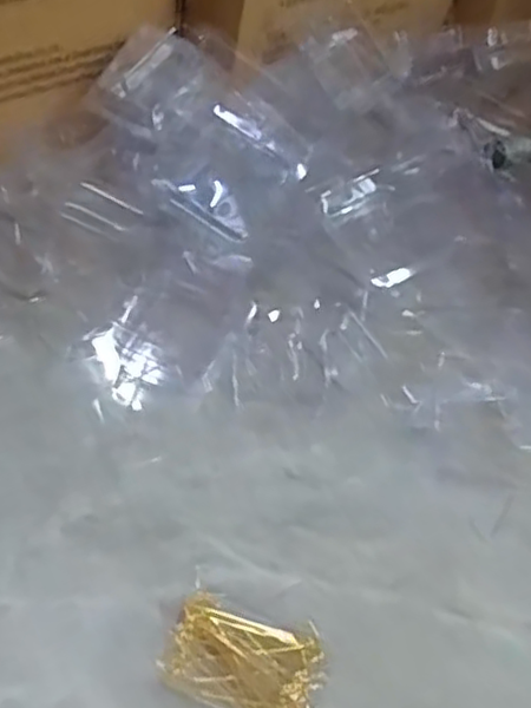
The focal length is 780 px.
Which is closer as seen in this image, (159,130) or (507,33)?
(159,130)

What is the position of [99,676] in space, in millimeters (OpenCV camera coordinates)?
(-78, 149, 359)

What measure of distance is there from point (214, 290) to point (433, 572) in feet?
0.74

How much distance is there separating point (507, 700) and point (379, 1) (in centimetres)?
57.0

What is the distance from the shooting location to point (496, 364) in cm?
53.5

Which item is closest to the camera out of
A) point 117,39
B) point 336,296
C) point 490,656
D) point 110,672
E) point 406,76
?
point 110,672

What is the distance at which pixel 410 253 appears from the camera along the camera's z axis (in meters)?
0.56

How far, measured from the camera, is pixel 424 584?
1.394 feet

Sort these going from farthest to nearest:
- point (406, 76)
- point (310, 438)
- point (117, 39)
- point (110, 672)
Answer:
1. point (406, 76)
2. point (117, 39)
3. point (310, 438)
4. point (110, 672)

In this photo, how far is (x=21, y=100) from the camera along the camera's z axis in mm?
585

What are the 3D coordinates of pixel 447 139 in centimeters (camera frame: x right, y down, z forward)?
(15.1, -18.2, 67.8)

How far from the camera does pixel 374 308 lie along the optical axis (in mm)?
536

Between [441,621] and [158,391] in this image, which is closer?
[441,621]

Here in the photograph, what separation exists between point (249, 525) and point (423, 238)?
0.25 metres

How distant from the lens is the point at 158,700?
0.36 metres

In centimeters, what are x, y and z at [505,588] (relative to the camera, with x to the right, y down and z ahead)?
(12.3, 12.2, 43.5)

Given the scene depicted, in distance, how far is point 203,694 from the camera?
359 mm

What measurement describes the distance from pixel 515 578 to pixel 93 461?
0.23m

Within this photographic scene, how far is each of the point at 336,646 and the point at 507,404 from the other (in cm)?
20.6

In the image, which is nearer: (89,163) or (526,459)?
(526,459)

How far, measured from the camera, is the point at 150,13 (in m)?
0.61

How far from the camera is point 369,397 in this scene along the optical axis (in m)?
0.50

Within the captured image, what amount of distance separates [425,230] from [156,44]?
0.848 ft
